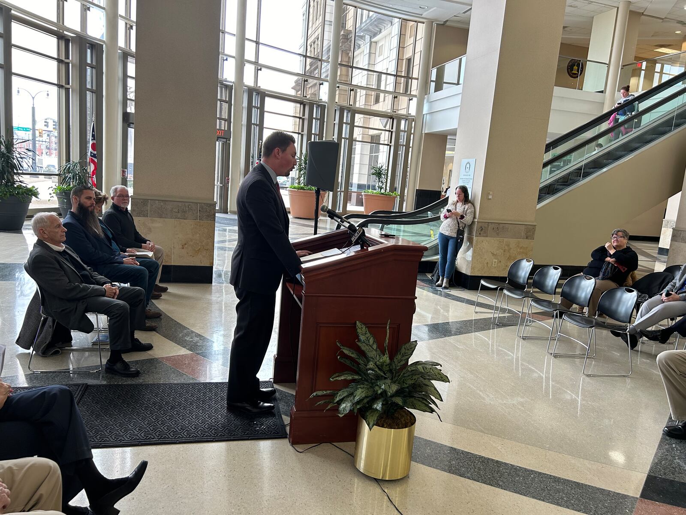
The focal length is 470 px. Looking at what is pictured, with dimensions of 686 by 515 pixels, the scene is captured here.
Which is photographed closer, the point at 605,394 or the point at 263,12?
the point at 605,394

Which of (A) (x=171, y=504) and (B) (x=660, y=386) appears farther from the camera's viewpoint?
(B) (x=660, y=386)

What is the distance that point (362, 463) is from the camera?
2492 mm

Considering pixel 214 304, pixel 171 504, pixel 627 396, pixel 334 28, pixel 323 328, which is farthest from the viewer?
pixel 334 28

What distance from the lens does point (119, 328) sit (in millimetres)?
3391

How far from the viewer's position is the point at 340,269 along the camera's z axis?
259cm

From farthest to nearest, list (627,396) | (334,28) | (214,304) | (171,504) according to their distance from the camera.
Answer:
(334,28) > (214,304) > (627,396) > (171,504)

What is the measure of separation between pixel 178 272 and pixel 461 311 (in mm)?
3764

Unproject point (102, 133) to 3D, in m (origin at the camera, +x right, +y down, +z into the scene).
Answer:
(-5.93, -3.05, 11.69)

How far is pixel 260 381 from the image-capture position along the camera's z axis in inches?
138

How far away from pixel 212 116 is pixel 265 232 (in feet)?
12.8

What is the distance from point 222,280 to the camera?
6.62 metres

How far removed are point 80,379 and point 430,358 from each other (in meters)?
2.86

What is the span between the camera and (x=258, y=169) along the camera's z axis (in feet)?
9.23

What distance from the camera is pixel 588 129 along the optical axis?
909 cm

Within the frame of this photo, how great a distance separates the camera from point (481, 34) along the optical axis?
297 inches

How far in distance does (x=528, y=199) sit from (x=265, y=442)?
625 cm

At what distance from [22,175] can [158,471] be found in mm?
9316

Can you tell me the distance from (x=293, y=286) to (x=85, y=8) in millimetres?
11564

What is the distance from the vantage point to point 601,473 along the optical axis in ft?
9.11

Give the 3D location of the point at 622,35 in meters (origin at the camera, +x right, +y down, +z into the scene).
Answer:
(8.05, -6.38, 13.68)

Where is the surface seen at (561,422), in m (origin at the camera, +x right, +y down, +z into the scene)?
(1.55, 1.17, 3.38)
